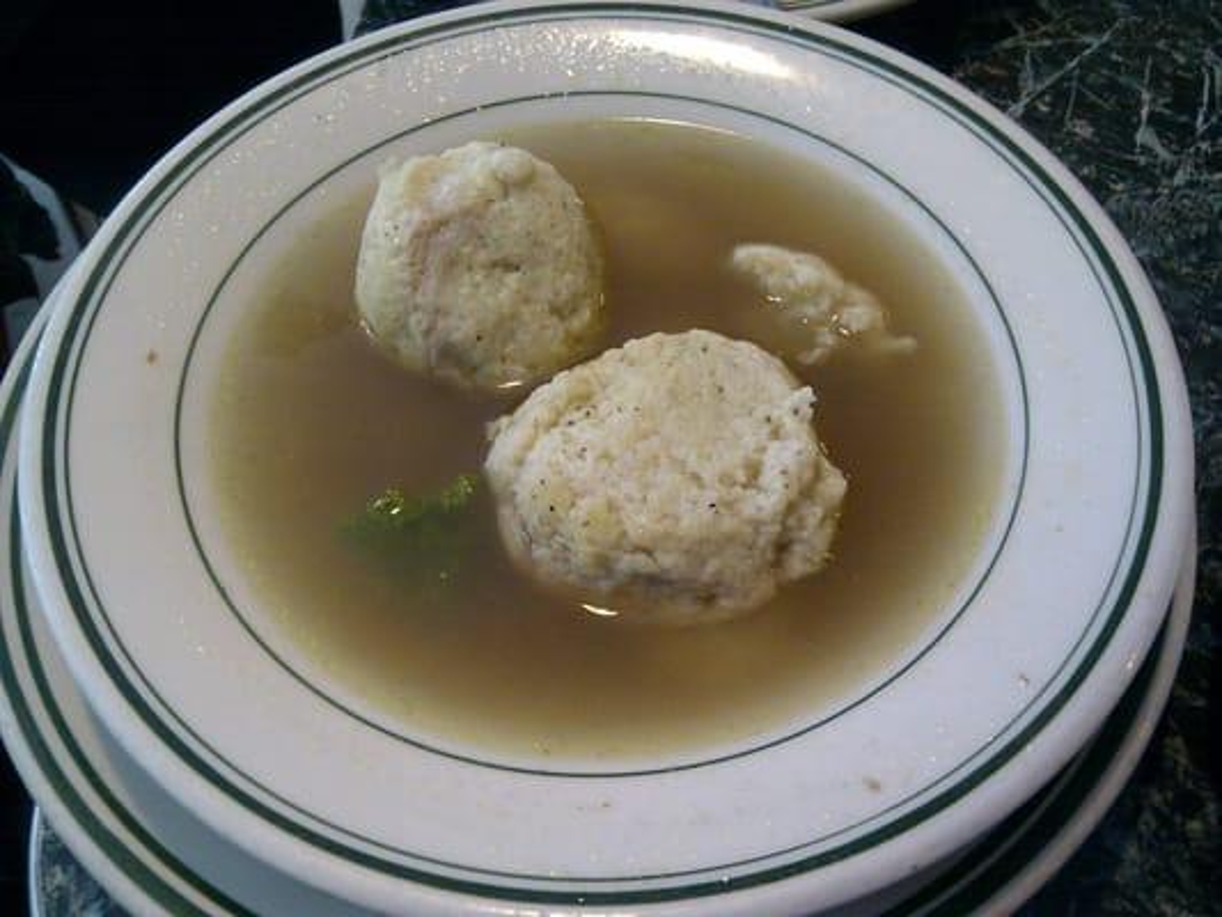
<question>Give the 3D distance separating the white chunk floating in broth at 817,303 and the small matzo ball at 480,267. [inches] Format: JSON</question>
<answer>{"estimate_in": 2.7}</answer>
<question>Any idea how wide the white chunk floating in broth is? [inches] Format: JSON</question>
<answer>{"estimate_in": 0.8}</answer>
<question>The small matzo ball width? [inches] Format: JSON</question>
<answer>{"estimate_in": 1.9}</answer>
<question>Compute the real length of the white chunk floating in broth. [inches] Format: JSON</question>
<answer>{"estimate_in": 1.6}</answer>
